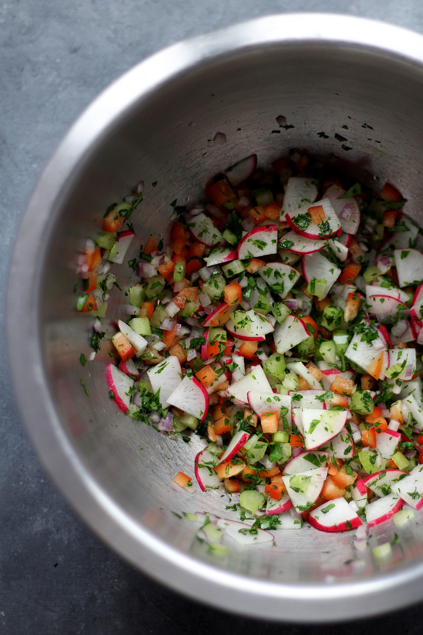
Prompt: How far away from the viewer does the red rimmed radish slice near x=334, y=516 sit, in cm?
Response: 29.8 cm

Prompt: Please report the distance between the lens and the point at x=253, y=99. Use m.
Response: 0.284 m

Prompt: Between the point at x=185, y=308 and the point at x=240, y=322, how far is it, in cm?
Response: 3.0 cm

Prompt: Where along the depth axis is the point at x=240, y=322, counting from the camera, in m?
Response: 0.322 m

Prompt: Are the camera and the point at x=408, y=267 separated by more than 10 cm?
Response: yes

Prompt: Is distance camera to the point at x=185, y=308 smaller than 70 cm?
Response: yes

